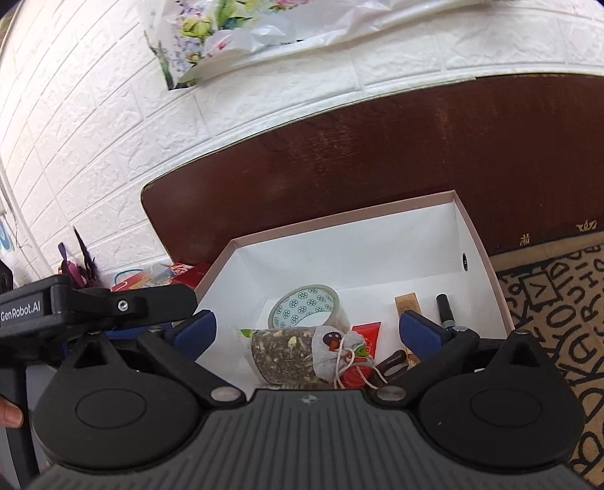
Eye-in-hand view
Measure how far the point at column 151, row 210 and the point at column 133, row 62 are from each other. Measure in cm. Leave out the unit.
24.6

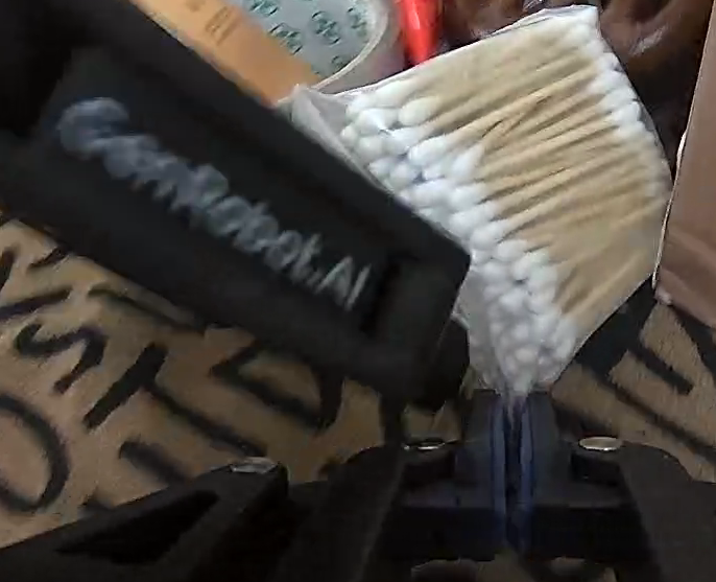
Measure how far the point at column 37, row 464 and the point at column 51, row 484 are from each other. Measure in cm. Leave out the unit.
0.7

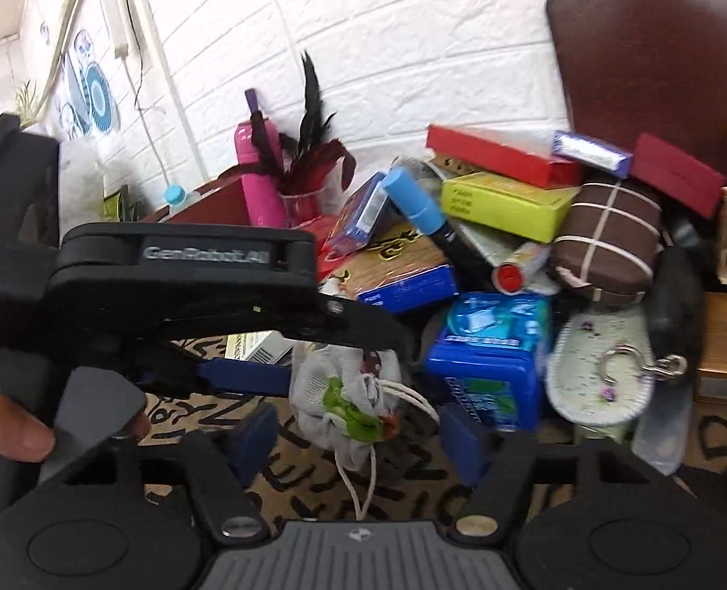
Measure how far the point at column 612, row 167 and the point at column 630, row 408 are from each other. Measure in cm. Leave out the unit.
16.8

